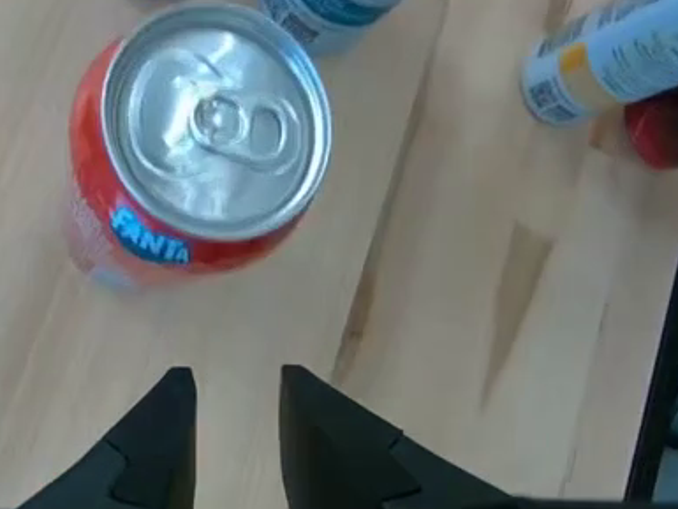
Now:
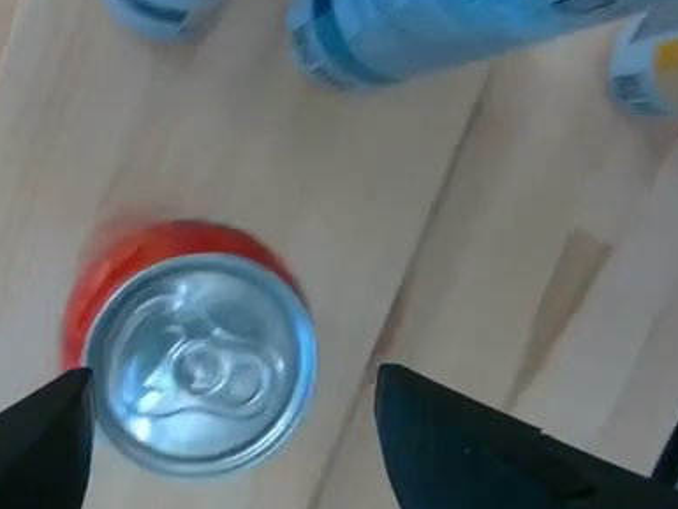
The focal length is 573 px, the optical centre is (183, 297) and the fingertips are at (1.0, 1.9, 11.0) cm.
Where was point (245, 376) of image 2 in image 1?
[265, 122]
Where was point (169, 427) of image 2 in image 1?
[196, 188]
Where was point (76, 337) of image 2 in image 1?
[91, 92]
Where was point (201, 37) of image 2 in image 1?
out of view
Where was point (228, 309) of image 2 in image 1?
[237, 63]
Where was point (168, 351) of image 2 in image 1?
[184, 101]
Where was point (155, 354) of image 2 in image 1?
[172, 103]
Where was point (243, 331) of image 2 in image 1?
[254, 84]
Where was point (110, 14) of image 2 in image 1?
out of view
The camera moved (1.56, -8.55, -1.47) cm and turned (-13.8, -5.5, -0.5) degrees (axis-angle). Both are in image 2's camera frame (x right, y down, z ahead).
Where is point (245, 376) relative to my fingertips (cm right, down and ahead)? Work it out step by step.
Match in image 1: (265, 122)
Lens distortion: small
With the camera's turn undone = (265, 122) rotated by (13.8, 5.5, 0.5) degrees = (338, -49)
Parallax in y = -49 - 376 = -425 px
Pixels from centre = -49 - 297 = -346 px
Depth = (focal length * move down - pixels from centre * move ahead) / parallax = (573 * (-8.55) - (-346) * (-1.47)) / (-425) = (-4899.15 - 508.62) / (-425) = -5407.77 / (-425) = 12.7 cm
Right of the camera = (x - centre x) * depth / focal length = (245 - 183) * 12.7 / 573 = 1.4 cm
Down from the camera = (y - centre y) * depth / focal length = (376 - 297) * 12.7 / 573 = 1.8 cm
From the fingertips = (right, down, depth) - fingertips = (1.4, 1.8, 12.7) - (1.0, 1.9, 11.0) = (0.4, -0.1, 1.7) cm
If I closed now, would that point be between the fingertips? no
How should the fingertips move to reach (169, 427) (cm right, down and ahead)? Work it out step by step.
Match in image 1: (196, 188)
Lens distortion: small
With the camera's turn undone = (196, 188) rotated by (13.8, 5.5, 0.5) degrees = (257, 34)
Parallax in y = 34 - 427 = -393 px
Pixels from centre = 34 - 297 = -263 px
Depth = (focal length * move down - pixels from centre * move ahead) / parallax = (573 * (-8.55) - (-263) * (-1.47)) / (-393) = (-4899.15 - 386.61) / (-393) = -5285.76 / (-393) = 13.4 cm
Right of the camera = (x - centre x) * depth / focal length = (169 - 183) * 13.4 / 573 = -0.3 cm
Down from the camera = (y - centre y) * depth / focal length = (427 - 297) * 13.4 / 573 = 3.0 cm
From the fingertips = (right, down, depth) - fingertips = (-0.3, 3.0, 13.4) - (1.0, 1.9, 11.0) = (-1.3, 1.1, 2.4) cm
If I closed now, would that point be between the fingertips? no
